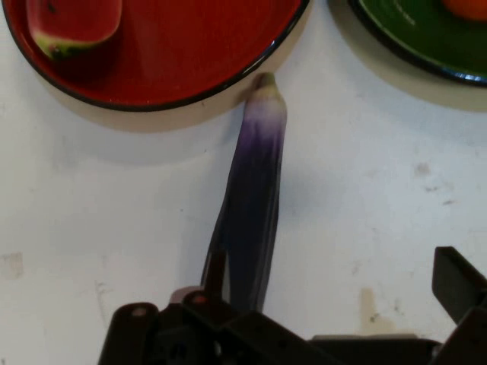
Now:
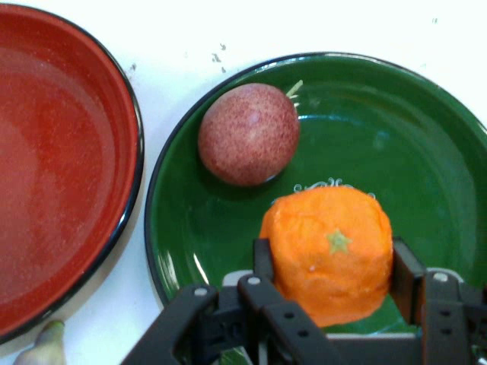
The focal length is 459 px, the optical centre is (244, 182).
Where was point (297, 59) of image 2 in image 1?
out of view
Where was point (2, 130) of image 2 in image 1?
out of view
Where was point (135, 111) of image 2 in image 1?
out of view
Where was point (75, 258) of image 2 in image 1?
[272, 21]
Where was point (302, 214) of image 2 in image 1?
out of view
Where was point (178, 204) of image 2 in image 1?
out of view
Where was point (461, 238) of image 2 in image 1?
out of view
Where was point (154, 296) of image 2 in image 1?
[346, 41]
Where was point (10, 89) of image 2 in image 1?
out of view
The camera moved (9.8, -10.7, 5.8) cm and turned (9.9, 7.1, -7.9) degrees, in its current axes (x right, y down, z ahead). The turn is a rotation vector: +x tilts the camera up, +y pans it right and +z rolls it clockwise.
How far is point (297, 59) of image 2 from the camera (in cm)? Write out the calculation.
In image 1: out of view, so can't triangulate
Depth by eye ~ 30.3 cm
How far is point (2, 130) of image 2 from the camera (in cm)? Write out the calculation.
In image 1: out of view, so can't triangulate
Depth by eye ~ 33.8 cm
